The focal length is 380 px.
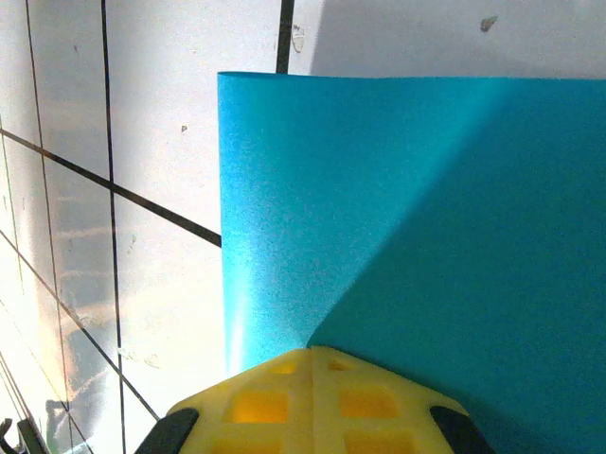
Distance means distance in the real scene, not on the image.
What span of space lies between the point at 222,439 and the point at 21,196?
0.30 m

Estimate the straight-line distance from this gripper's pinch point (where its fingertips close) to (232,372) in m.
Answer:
0.04

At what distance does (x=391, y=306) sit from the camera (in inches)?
2.97

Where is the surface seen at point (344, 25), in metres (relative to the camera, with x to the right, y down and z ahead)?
(0.008, -0.041, 0.074)

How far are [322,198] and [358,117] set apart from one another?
1.8 centimetres

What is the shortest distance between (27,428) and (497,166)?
541 millimetres

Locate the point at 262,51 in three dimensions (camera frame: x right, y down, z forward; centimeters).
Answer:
(-1.0, -4.3, 9.0)

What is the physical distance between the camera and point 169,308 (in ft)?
0.48

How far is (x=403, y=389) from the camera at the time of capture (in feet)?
0.23

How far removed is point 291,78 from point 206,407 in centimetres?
6.7

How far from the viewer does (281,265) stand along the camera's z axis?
9.3 centimetres

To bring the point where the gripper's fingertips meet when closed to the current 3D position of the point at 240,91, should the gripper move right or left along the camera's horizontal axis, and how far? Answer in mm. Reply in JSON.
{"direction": "left", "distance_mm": 17}

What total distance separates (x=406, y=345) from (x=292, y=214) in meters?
0.04

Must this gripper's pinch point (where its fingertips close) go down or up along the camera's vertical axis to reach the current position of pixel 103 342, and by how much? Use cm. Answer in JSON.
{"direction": "down", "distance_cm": 2.7}

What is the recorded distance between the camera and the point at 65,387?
283 mm

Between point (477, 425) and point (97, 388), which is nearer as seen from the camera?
point (477, 425)

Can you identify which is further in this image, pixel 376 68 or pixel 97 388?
pixel 97 388

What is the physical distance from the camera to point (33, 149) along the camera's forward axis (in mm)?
236

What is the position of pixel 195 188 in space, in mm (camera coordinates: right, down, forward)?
(-34, -14, 119)

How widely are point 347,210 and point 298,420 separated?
0.04 m

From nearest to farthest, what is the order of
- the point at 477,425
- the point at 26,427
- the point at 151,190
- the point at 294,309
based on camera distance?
the point at 477,425 < the point at 294,309 < the point at 151,190 < the point at 26,427

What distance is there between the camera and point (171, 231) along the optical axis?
0.13 m

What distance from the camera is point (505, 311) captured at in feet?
0.20

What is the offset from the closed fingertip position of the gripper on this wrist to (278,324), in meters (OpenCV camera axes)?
(-0.008, -0.010, 0.004)

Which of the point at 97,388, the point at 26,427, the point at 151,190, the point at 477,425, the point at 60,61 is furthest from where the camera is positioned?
the point at 26,427

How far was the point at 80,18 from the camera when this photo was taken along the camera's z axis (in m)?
0.16

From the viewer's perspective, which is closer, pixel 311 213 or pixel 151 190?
pixel 311 213
